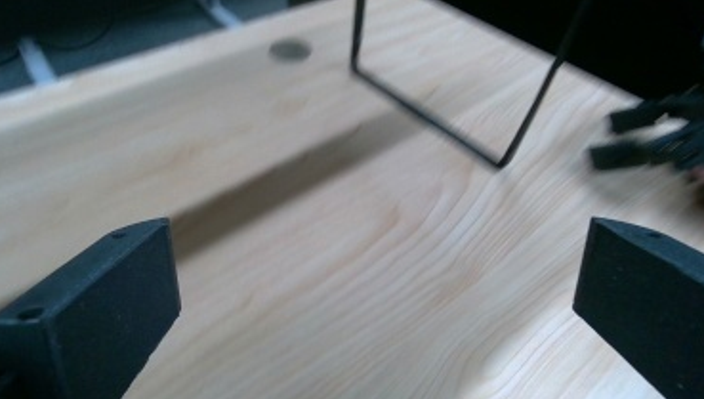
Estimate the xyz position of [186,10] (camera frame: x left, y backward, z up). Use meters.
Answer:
(0.883, -2.173, 1.004)

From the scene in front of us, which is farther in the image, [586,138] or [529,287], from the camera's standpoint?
[586,138]

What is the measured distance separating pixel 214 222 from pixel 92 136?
17.0 cm

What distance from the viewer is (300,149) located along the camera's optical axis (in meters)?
0.412

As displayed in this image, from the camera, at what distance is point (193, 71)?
48.6 centimetres

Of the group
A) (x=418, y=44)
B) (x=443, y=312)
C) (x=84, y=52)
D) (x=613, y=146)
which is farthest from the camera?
(x=84, y=52)

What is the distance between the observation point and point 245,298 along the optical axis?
29.7 centimetres

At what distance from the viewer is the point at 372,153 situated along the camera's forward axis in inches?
16.50

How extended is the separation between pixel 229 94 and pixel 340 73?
13.8 cm

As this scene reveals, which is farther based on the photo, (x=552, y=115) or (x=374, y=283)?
(x=552, y=115)

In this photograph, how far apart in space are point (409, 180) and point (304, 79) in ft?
0.640

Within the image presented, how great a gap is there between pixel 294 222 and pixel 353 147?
0.114m

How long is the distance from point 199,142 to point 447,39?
1.248ft

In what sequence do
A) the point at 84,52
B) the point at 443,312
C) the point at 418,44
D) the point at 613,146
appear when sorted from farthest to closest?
the point at 84,52 > the point at 418,44 > the point at 613,146 > the point at 443,312

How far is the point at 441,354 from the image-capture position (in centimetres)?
28.4

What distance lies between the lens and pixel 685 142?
0.380 metres

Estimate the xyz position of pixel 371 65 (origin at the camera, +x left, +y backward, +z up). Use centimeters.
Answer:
(-2.4, -53.0, 16.9)

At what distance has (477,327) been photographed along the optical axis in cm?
30.0

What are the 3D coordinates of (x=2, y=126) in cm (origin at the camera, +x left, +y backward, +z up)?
(34.6, -39.4, 7.2)

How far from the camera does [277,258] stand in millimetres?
324

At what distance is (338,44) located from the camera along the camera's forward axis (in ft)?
1.830

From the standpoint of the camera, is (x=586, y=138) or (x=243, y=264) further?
(x=586, y=138)

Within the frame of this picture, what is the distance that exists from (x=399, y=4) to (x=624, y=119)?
0.368 metres
